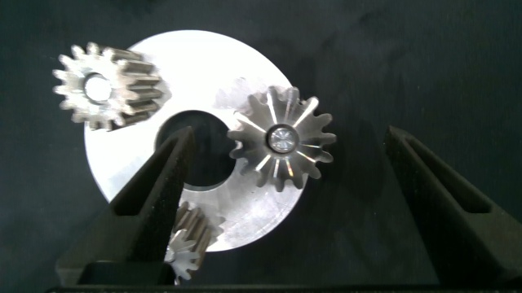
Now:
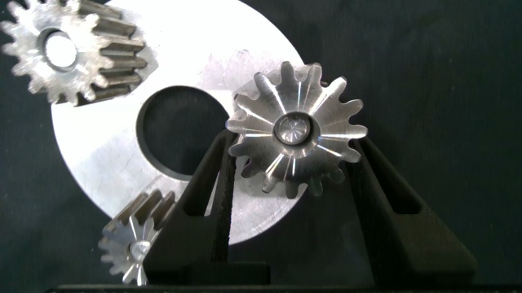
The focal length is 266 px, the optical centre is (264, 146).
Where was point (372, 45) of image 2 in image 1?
[351, 74]
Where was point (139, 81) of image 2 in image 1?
[156, 108]
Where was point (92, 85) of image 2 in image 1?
[122, 113]
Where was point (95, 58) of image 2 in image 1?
[123, 92]
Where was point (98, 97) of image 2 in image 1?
[127, 122]
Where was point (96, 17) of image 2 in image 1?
[124, 61]
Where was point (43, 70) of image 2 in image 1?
[84, 104]
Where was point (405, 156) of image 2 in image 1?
[388, 168]
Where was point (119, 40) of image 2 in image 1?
[141, 77]
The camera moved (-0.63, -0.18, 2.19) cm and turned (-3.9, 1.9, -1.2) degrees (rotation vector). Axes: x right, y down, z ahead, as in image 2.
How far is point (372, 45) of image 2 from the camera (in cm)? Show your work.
In image 1: (351, 74)
Lens distortion: small
Without the rotation = (351, 74) rotated by (3.9, -1.9, 1.2) degrees = (345, 57)
Parallax in x = 345 - 372 = -27 px
Pixels from centre = 345 - 264 = 81 px
Depth = (focal length * move right - pixels from centre * move ahead) / parallax = (266 * (-0.63) - 81 * 2.19) / (-27) = (-167.58 - 177.39) / (-27) = -344.97 / (-27) = 12.8 cm
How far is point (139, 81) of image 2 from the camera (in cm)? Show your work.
In image 1: (156, 108)
Lens distortion: small
Without the rotation = (156, 108) rotated by (3.9, -1.9, 1.2) degrees = (145, 86)
Parallax in x = 145 - 139 = 6 px, too small to triangulate
Depth by eye ≈ 12.7 cm
